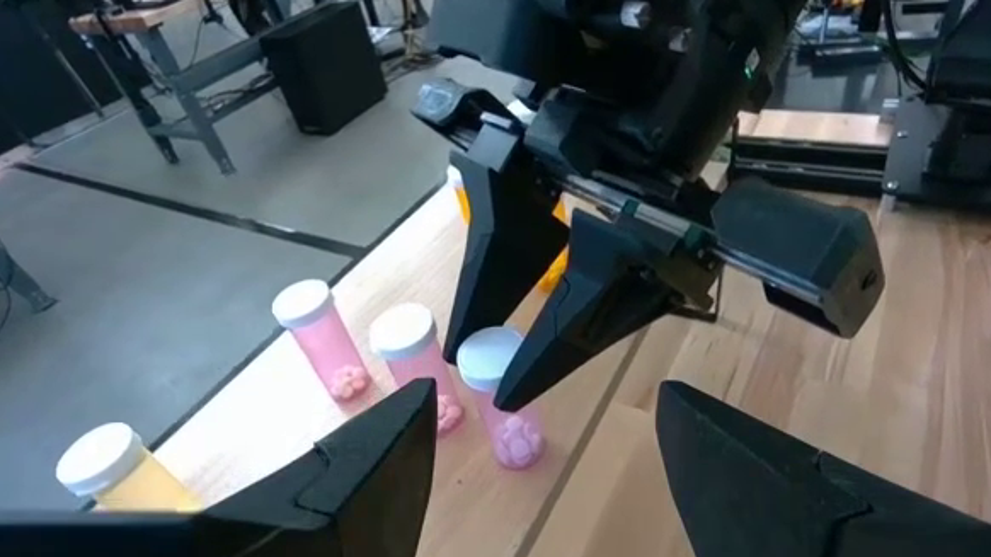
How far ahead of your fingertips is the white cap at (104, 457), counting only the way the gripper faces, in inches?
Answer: 2.8
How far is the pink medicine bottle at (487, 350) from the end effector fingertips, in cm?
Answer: 9.3
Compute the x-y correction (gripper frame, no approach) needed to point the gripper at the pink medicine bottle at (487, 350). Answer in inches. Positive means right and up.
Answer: -0.7, -1.0
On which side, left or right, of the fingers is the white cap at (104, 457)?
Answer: left
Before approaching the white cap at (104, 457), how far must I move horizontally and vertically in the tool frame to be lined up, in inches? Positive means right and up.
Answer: -6.2, -2.4
